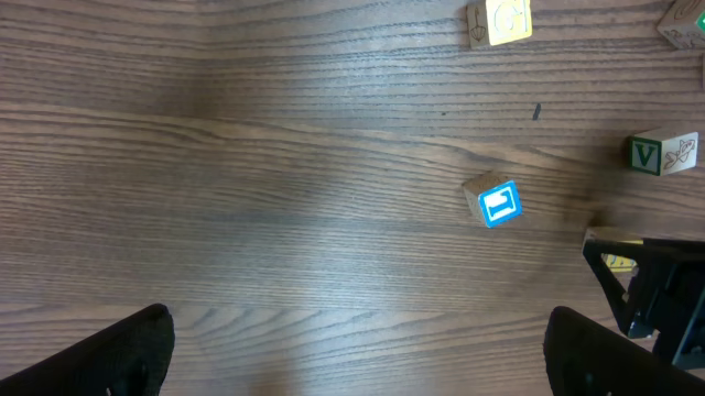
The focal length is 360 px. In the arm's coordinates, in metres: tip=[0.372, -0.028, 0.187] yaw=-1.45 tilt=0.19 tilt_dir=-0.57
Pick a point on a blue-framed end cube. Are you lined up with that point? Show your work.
Blue-framed end cube: pixel (500, 202)
Where the gripper would land: (322, 166)
Offset right in the image: about 0.136 m
Offset up in the image: about -0.025 m
Image right, in the arm's axes = (cos(yaw), sin(yaw)) = (cos(-1.45), sin(-1.45)) = (0.121, -0.993)
Image up, in the arm's axes = (-sin(yaw), cos(yaw)) = (0.993, 0.121)
Move = offset right * image right + offset up * image up = 0.136 * (0.121, -0.993) + (-0.025) * (0.993, 0.121) = (-0.008, -0.138) m
Goal = tip + move = (0.372, -0.028) + (-0.008, -0.138) = (0.364, -0.166) m
Length of the move = sqrt((-0.008)^2 + (-0.138)^2) = 0.138 m
Lined up (within 0.02 m)? 0.138 >= 0.02, so no
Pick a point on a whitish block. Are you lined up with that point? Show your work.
Whitish block: pixel (662, 147)
Where the gripper would land: (322, 166)
Offset right in the image: about 0.263 m
Offset up in the image: about 0.018 m
Image right, in the arm's axes = (cos(yaw), sin(yaw)) = (cos(-1.45), sin(-1.45)) = (0.121, -0.993)
Image up, in the arm's axes = (-sin(yaw), cos(yaw)) = (0.993, 0.121)
Move = offset right * image right + offset up * image up = 0.263 * (0.121, -0.993) + 0.018 * (0.993, 0.121) = (0.050, -0.259) m
Goal = tip + move = (0.372, -0.028) + (0.050, -0.259) = (0.422, -0.287) m
Length of the move = sqrt(0.050^2 + (-0.259)^2) = 0.264 m
Lined up (within 0.02 m)? 0.264 >= 0.02, so no
